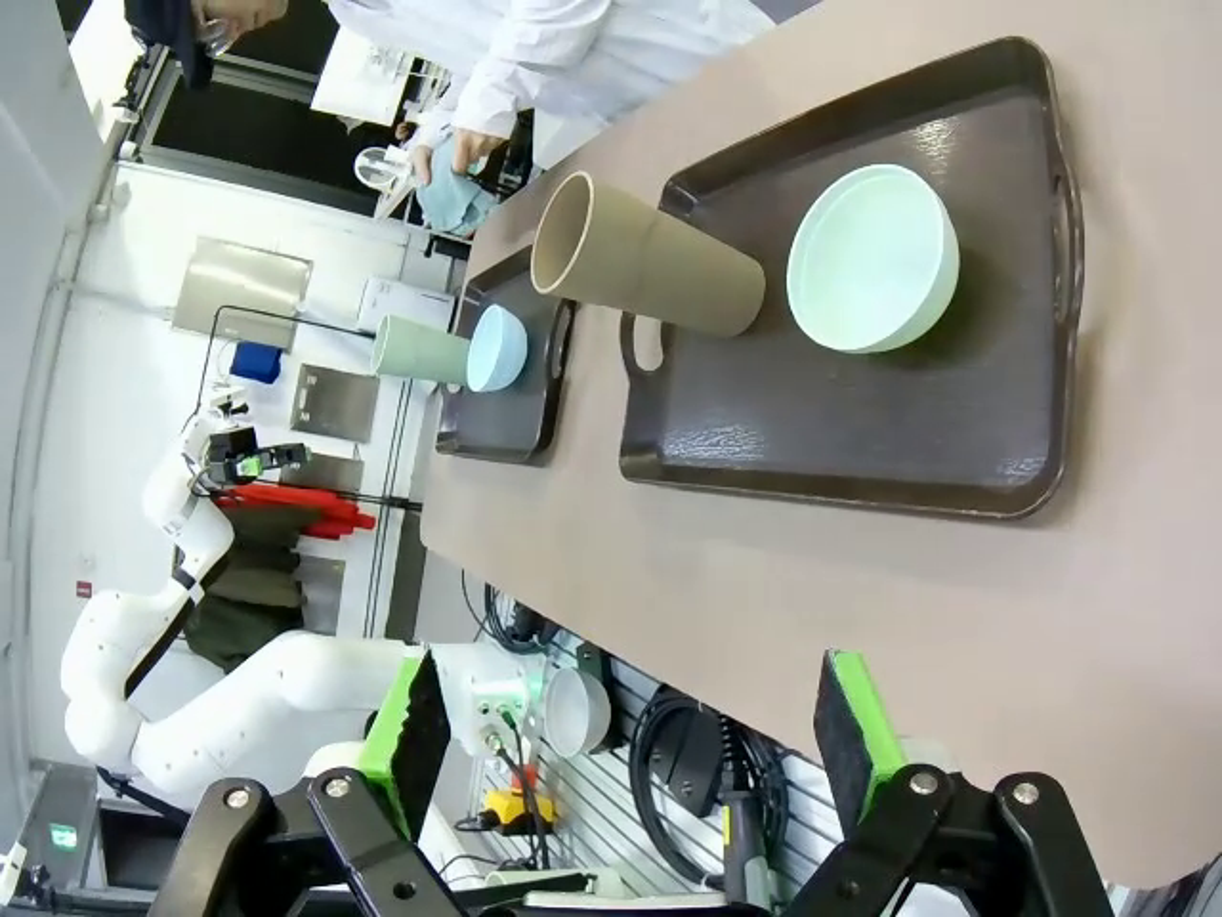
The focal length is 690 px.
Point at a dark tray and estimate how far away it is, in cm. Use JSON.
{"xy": [948, 421], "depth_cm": 36.0}
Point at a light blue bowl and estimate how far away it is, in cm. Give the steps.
Pixel: (499, 342)
Opposite edges: (488, 390), (507, 312)
Size in the image = sqrt((507 - 488)**2 + (390 - 312)**2) = 80 px
Actual size ~ 9.9 cm
Distance from the camera = focal length * actual size / size in the image = 690 * 9.9 / 80 = 85.4 cm
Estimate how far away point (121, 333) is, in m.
3.380
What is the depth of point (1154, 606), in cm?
24.5
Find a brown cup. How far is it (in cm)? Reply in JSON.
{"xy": [608, 249], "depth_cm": 42.5}
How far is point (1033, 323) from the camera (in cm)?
31.8
